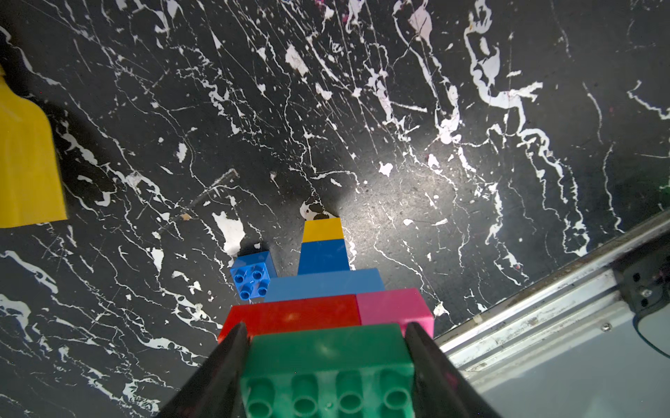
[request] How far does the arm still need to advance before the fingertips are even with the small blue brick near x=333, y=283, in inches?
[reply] 1.2 in
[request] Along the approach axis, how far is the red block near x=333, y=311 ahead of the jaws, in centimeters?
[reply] 1.1 cm
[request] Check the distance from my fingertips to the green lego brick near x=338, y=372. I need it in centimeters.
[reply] 1.8 cm
